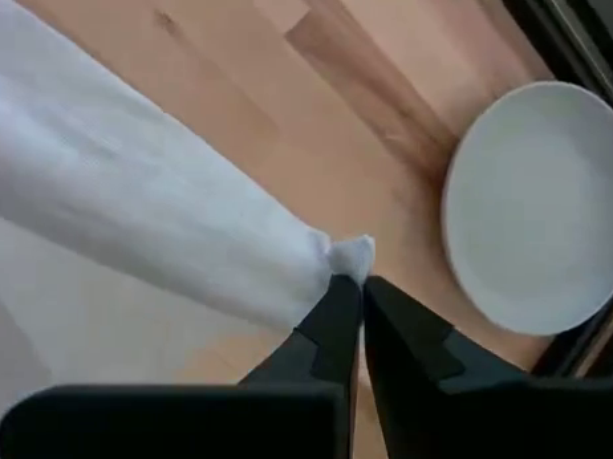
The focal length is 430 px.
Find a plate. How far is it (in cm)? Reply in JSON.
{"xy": [543, 200], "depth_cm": 35.8}
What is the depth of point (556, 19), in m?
0.332
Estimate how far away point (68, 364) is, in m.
0.256
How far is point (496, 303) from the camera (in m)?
0.339
